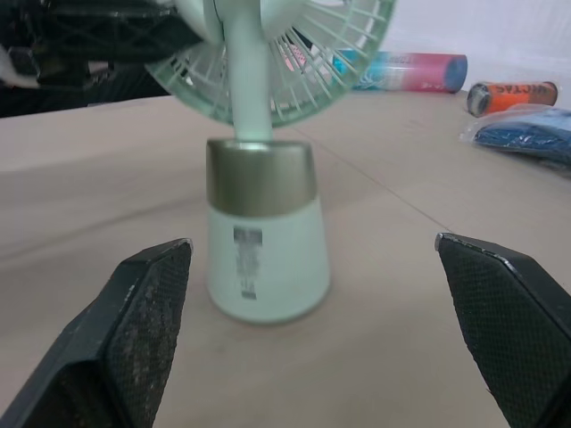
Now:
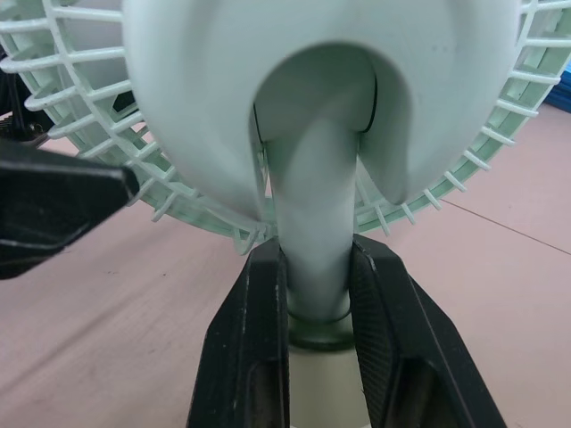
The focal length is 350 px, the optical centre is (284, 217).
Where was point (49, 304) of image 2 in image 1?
[114, 238]
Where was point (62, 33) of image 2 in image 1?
out of view
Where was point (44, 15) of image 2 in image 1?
out of view
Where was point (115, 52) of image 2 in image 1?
out of view
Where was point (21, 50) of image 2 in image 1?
out of view
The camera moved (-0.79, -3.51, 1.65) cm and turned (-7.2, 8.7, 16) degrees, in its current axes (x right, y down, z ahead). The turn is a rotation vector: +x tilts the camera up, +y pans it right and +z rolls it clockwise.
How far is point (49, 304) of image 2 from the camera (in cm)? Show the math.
In image 1: (114, 238)
Lens distortion: small
With the camera's turn undone = (114, 238) rotated by (7.2, -8.7, -16) degrees = (53, 252)
Disparity in y = 252 − 304 = -52 px
Pixels from centre = 252 − 217 = 35 px
Depth = (focal length × move down − pixels from centre × move ahead) ÷ disparity = (350 × (-3.51) − 35 × 1.65) ÷ (-52) = (-1228.5 − 57.75) ÷ (-52) = -1286.25 ÷ (-52) = 24.7 cm
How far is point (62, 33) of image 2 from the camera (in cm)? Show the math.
In image 1: out of view, so can't triangulate
Depth ≈ 7.0 cm
